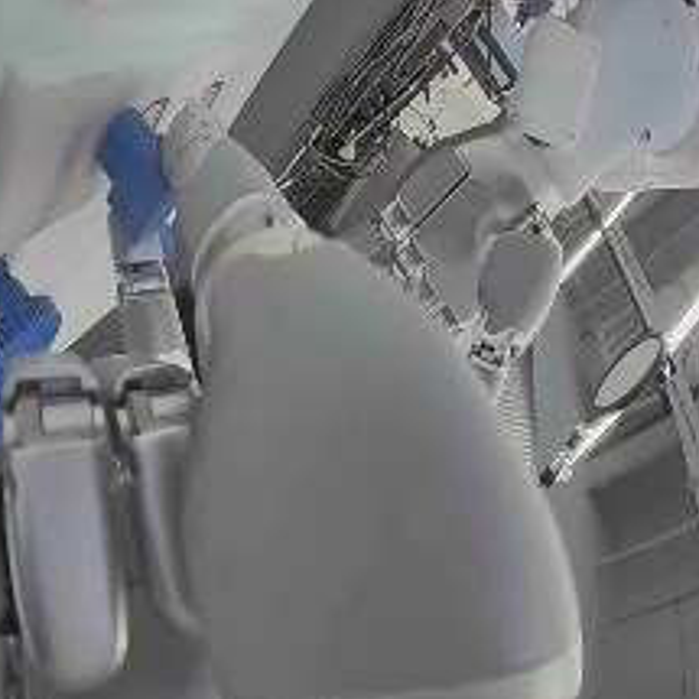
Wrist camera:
Looking at the point at 115,147 and the point at 8,160, the camera sits closer to the point at 8,160.
The point at 512,274 is at a depth of 23.5 cm.
From the camera, the point at 307,125 is more distant than the point at 63,1 by 44.3 cm.
How much farther the point at 414,196 is than the point at 50,284 from the camera: 10.1 cm.
